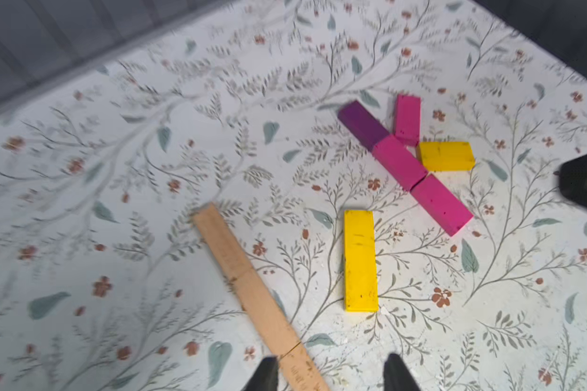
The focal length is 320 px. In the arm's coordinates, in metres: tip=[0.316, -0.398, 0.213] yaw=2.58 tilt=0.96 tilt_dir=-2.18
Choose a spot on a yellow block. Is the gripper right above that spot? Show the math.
Yellow block: pixel (361, 282)
Spot straight below the gripper: (313, 370)
Error right in the image ≈ 0.043 m
Error up in the image ≈ 0.066 m
Image right, in the arm's axes = (cos(yaw), sin(yaw)) = (cos(2.58), sin(2.58)) = (-0.846, 0.533)
Image up, in the arm's axes = (-sin(yaw), cos(yaw)) = (-0.533, -0.846)
Move = error right × image right + error up × image up = 0.043 × (-0.846, 0.533) + 0.066 × (-0.533, -0.846) = (-0.072, -0.033) m
Goal = tip + move = (0.316, -0.398) + (-0.072, -0.033) = (0.244, -0.431) m
Length of the move = √((-0.072)² + (-0.033)²) = 0.079 m
Lined up (within 0.02 m)? 0.079 ≥ 0.02, so no
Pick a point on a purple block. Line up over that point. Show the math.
Purple block: pixel (355, 117)
Spot straight below the gripper: (313, 370)
Error right in the image ≈ 0.043 m
Error up in the image ≈ 0.241 m
Image right, in the arm's axes = (cos(yaw), sin(yaw)) = (cos(2.58), sin(2.58)) = (-0.846, 0.533)
Image up, in the arm's axes = (-sin(yaw), cos(yaw)) = (-0.533, -0.846)
Move = error right × image right + error up × image up = 0.043 × (-0.846, 0.533) + 0.241 × (-0.533, -0.846) = (-0.165, -0.181) m
Goal = tip + move = (0.316, -0.398) + (-0.165, -0.181) = (0.151, -0.579) m
Length of the move = √((-0.165)² + (-0.181)²) = 0.245 m
Already lined up (within 0.02 m)? 0.245 ≥ 0.02, so no
